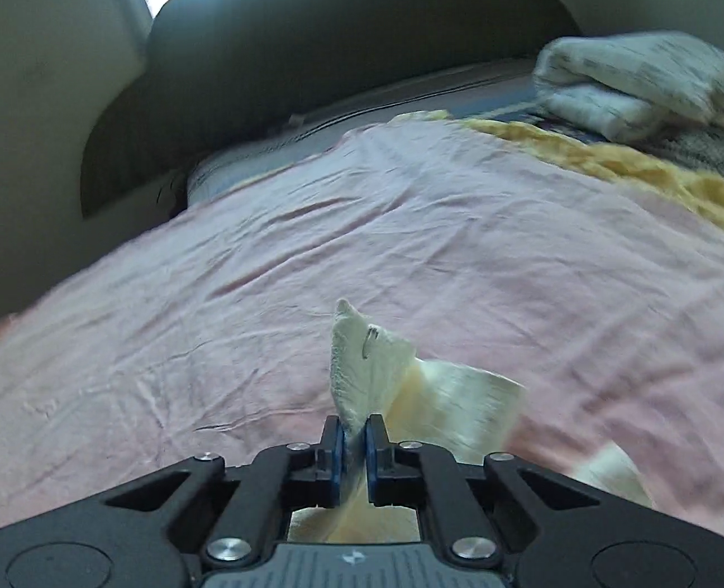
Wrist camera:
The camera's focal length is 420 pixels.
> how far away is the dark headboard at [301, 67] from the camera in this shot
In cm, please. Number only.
109.8
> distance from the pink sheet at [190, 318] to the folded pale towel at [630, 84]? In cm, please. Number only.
66.2
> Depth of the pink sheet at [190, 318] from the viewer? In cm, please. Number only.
30.9
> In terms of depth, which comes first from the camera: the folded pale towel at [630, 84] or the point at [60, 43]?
folded pale towel at [630, 84]
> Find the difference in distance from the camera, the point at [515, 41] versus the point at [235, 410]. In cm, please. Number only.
103.9
